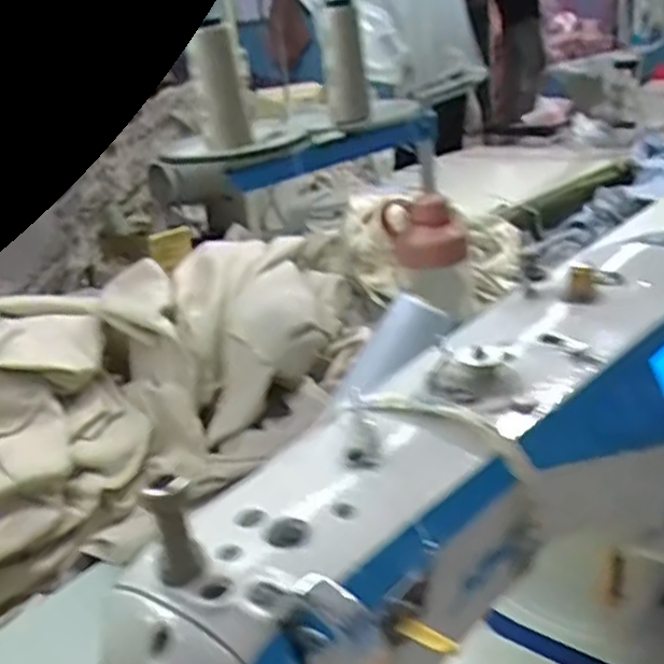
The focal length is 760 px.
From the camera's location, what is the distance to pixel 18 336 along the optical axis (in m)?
0.759

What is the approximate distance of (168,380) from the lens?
2.583ft

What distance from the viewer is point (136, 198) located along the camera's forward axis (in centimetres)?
205.4

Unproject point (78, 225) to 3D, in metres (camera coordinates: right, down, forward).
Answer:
(-0.738, -0.310, 2.208)

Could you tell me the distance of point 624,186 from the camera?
1746 millimetres

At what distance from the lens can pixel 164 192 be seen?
1.269m

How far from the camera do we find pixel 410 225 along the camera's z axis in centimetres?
67.6

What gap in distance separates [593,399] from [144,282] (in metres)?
0.562

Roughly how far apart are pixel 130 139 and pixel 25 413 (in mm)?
1782

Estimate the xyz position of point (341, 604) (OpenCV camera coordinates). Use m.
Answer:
(0.003, 0.081, 0.225)

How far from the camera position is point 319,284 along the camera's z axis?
93.0 cm

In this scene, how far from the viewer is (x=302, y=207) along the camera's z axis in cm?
144.4

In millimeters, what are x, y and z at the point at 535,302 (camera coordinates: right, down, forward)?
(125, -18, 468)

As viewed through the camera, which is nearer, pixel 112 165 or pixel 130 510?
pixel 130 510

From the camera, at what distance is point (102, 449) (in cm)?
73.6

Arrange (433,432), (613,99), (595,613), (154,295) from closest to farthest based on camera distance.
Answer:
(433,432)
(595,613)
(154,295)
(613,99)

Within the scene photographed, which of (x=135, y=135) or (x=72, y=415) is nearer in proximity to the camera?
(x=72, y=415)

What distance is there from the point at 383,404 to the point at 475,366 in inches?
1.89

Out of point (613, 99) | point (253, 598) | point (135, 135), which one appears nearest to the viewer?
point (253, 598)

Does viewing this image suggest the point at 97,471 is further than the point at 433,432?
Yes

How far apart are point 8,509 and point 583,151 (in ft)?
5.953

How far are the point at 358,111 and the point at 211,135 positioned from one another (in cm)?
15.1

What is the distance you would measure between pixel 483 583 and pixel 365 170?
139.2 cm
